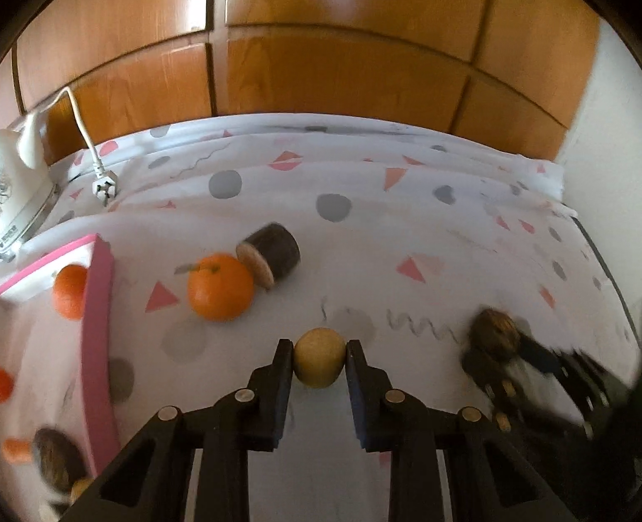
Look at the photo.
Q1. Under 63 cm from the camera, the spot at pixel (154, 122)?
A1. Yes

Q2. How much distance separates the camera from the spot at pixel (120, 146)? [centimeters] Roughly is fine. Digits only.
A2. 25

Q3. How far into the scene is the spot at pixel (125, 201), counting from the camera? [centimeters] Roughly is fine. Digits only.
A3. 19

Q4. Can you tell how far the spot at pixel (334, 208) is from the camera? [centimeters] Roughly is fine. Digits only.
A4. 22

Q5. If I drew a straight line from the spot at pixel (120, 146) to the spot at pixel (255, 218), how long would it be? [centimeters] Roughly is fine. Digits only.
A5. 26

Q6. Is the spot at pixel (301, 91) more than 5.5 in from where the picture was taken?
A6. Yes

